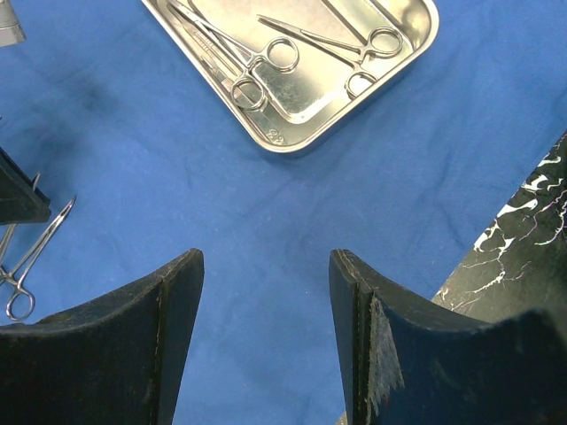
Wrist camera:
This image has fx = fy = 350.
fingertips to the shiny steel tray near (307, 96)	190 millimetres.
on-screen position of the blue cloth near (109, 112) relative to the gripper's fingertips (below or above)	Above.
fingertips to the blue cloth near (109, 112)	257 millimetres.
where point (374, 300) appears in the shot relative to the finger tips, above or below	Below.
